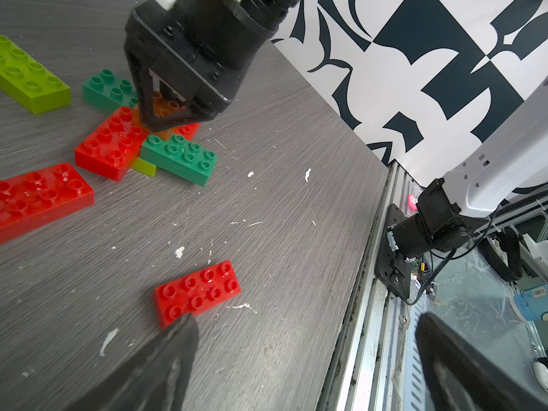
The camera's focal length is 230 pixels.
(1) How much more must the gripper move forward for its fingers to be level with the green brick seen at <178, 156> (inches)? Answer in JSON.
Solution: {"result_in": 6.4}
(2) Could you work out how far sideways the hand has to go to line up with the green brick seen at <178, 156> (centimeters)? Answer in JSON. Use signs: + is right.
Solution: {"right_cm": -12.4}
